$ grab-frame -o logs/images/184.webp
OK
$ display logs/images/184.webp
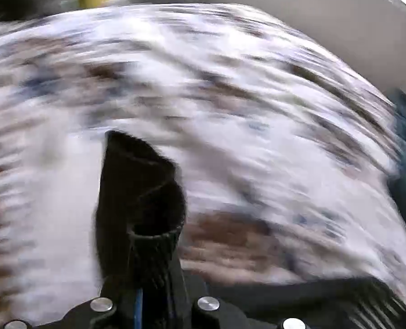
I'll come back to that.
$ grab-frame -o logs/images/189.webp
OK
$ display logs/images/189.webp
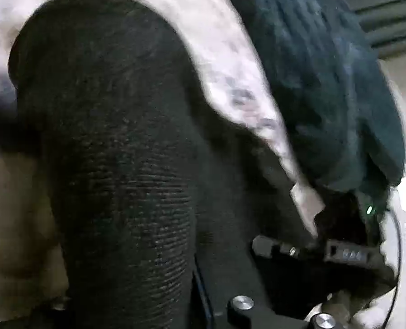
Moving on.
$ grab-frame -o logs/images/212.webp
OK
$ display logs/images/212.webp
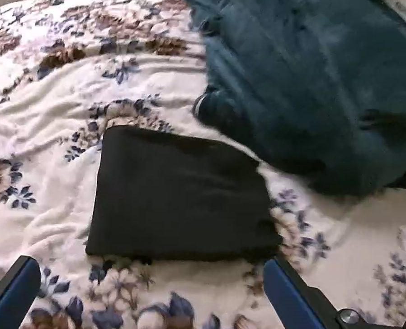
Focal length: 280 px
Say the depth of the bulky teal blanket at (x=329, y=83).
about 51.3 centimetres
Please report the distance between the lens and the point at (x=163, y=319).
about 34.9 centimetres
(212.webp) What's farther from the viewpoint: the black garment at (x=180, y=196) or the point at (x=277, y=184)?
the point at (x=277, y=184)
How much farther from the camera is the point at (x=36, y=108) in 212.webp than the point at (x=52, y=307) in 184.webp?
34.0 centimetres
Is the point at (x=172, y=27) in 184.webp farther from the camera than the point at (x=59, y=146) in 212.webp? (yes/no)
yes
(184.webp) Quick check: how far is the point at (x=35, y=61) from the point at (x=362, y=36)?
about 156.1 centimetres
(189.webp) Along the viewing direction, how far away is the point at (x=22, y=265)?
about 9.4 centimetres
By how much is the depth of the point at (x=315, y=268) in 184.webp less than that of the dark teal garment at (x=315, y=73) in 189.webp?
13.2 centimetres
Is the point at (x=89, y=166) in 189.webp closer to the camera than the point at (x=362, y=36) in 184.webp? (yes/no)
yes
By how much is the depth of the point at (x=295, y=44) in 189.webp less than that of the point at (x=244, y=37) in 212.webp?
18.3 centimetres
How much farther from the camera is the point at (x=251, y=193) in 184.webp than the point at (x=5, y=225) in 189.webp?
27.0 centimetres
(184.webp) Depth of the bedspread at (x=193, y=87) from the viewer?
about 47.2 centimetres
